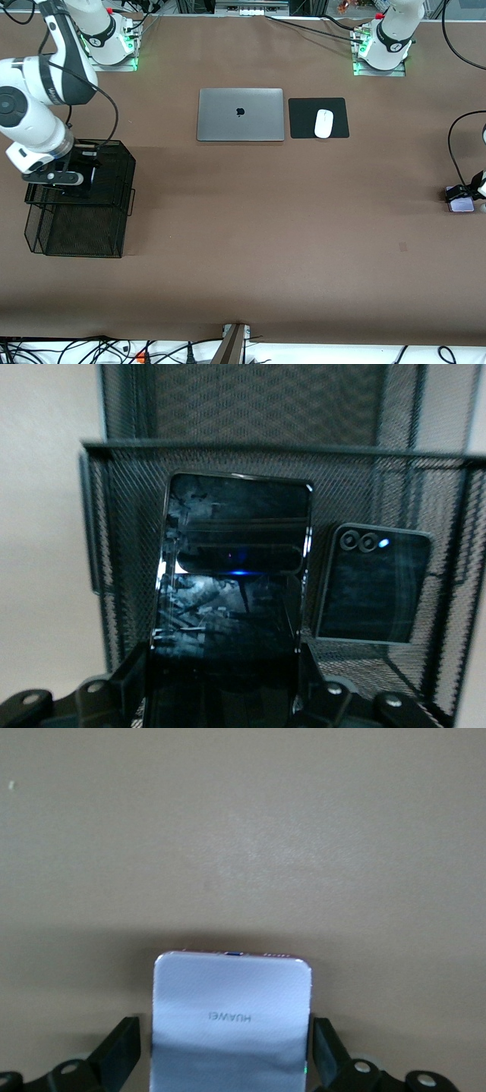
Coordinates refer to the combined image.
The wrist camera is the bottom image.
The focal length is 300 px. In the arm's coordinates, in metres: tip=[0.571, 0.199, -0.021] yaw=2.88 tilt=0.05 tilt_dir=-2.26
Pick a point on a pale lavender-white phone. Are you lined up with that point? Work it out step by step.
Pale lavender-white phone: pixel (232, 1021)
Where the gripper would land: (226, 1024)
Offset right in the image ~ 0.004 m
Offset up in the image ~ 0.013 m
Image right, in the arm's axes = (cos(yaw), sin(yaw)) = (cos(2.88), sin(2.88)) = (-0.966, 0.259)
Image up, in the arm's axes = (-sin(yaw), cos(yaw)) = (-0.259, -0.966)
Move = offset right * image right + offset up * image up = 0.004 * (-0.966, 0.259) + 0.013 * (-0.259, -0.966) = (-0.007, -0.012) m
Target = tip + move = (0.571, 0.199) + (-0.007, -0.012) = (0.564, 0.187) m
Length of the move = sqrt((-0.007)**2 + (-0.012)**2) = 0.014 m
Lined up (within 0.02 m)? 0.014 < 0.02, so yes
